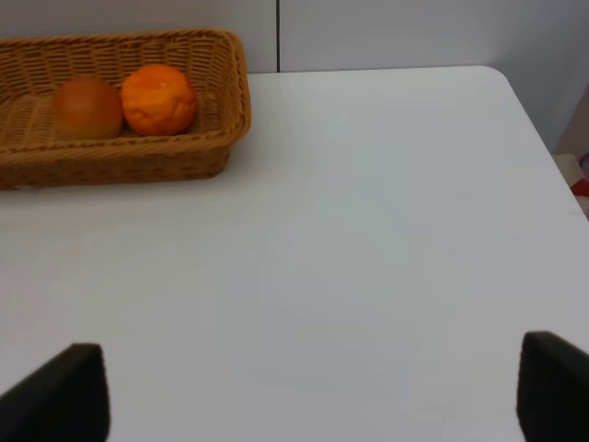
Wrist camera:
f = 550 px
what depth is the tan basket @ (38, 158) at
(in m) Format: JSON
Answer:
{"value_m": 0.462}
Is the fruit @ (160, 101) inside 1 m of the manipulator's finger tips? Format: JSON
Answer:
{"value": true}
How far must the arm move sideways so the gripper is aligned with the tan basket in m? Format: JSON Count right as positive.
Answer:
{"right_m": -0.215}
